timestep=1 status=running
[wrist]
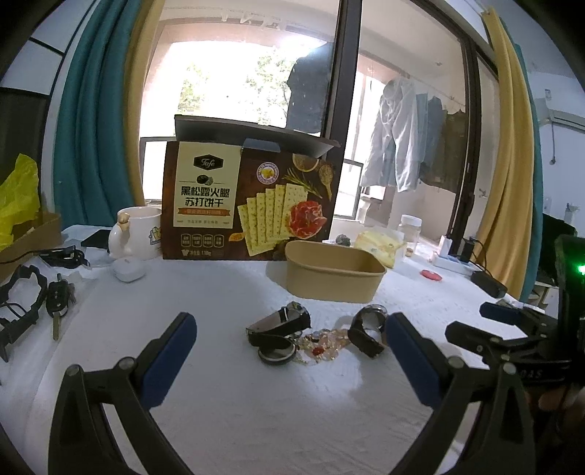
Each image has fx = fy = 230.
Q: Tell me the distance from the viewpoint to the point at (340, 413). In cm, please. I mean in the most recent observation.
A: 15.3
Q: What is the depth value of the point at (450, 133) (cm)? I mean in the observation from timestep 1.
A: 121.5
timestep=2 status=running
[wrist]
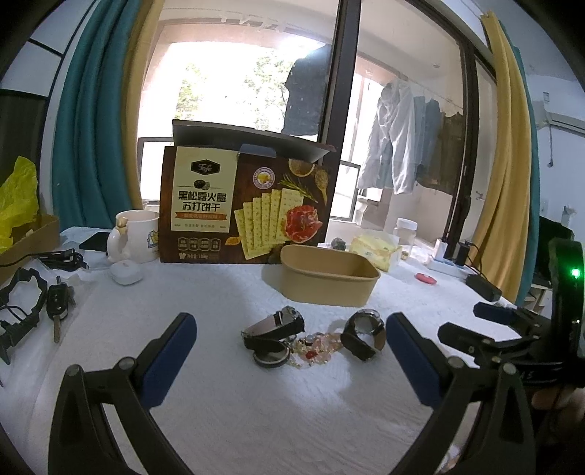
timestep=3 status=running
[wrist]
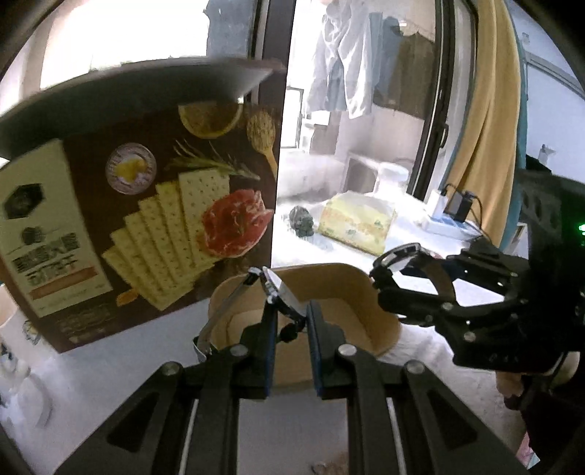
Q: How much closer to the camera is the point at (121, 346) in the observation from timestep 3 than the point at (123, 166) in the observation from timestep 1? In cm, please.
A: 21.2
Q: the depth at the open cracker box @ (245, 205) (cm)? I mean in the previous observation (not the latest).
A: 39.1
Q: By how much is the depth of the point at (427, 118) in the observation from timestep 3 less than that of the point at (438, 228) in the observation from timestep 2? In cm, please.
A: 94.6
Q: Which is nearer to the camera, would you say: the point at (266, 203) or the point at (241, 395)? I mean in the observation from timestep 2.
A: point at (241, 395)
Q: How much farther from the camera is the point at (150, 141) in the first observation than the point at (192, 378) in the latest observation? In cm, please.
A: 155.3
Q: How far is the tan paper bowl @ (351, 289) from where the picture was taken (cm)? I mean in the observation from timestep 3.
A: 24.9
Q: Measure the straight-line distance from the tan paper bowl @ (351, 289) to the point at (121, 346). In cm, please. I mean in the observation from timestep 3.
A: 27.2
